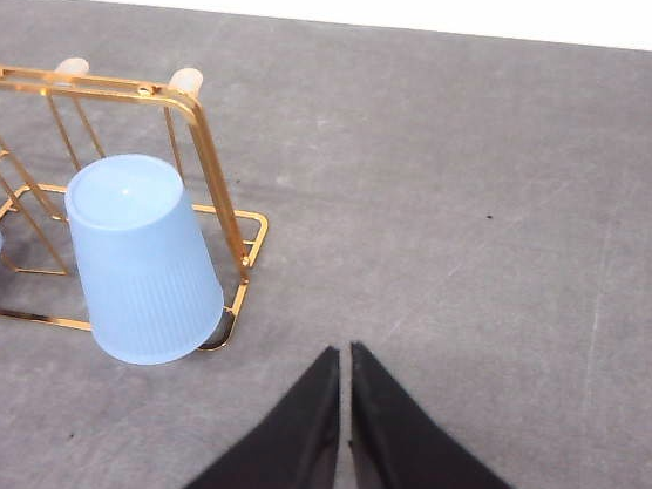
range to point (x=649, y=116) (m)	0.517
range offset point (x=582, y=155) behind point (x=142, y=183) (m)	0.210
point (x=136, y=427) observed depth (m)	0.346
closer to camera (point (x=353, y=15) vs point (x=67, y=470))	point (x=67, y=470)
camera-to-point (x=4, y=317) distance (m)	0.402
